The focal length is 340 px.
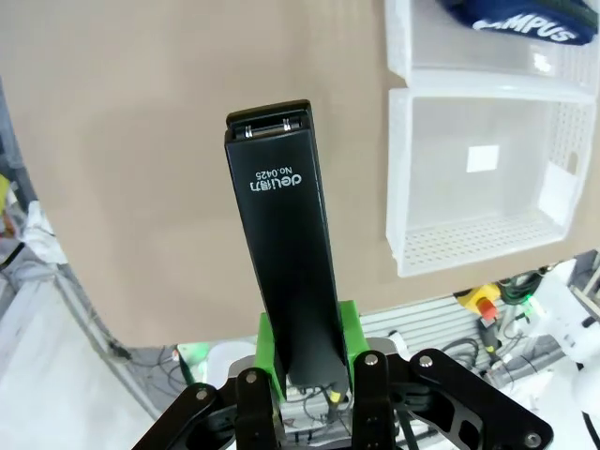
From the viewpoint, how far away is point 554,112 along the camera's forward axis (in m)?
0.364

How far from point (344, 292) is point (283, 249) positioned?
38.8cm

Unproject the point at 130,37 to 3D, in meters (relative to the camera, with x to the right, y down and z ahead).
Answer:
(-0.169, -0.191, 0.270)

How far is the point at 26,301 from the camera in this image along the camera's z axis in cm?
122.5

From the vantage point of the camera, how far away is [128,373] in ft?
5.845

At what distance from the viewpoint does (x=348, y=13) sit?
290 millimetres

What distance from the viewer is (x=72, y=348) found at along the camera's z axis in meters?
1.392

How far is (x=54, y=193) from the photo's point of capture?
34.1cm

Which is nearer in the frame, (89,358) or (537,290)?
(537,290)

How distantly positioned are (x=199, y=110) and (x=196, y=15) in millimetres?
99

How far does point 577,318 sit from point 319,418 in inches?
29.38

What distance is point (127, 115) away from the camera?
0.313 m

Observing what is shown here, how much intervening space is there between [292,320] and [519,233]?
0.429m

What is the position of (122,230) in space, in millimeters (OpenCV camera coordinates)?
(-221, 0, 383)

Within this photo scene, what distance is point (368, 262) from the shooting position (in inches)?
18.14

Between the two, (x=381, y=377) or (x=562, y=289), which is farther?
(x=562, y=289)

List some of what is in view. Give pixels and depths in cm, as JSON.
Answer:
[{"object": "stapler", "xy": [279, 245], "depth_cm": 11.1}]

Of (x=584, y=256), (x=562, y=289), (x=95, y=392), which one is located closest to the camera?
(x=562, y=289)
